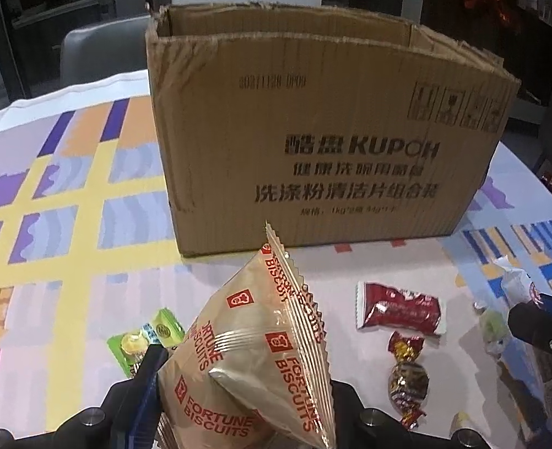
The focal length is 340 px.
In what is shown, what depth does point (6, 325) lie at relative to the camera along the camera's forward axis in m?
0.178

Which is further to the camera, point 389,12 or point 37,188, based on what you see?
point 389,12

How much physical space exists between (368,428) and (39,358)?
0.203 metres

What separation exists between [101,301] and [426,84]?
0.244m

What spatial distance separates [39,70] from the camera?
8.134 feet

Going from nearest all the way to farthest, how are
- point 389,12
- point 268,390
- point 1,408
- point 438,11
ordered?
point 268,390, point 1,408, point 438,11, point 389,12

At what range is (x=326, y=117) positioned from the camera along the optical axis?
0.174 m

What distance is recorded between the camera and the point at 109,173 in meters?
0.309

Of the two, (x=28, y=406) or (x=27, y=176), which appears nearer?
(x=28, y=406)

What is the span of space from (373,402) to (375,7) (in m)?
3.307

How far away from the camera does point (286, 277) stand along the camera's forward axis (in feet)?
0.298

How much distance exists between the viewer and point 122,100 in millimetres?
453

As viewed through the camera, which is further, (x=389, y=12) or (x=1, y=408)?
(x=389, y=12)

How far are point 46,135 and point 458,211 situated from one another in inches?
19.47

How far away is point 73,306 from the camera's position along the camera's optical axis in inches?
7.79

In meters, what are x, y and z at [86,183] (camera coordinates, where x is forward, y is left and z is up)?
(0.296, 0.184, 0.045)

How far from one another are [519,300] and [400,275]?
10.2 cm

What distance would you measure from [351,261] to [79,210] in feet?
0.773

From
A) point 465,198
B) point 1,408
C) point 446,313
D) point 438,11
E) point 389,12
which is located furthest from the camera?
point 389,12

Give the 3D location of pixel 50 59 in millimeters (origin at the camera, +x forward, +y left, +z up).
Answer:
(2458, 2064, 1686)

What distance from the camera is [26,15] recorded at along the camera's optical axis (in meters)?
2.231

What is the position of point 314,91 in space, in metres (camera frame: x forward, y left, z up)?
(0.162, -0.021, 0.067)

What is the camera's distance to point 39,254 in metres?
0.229
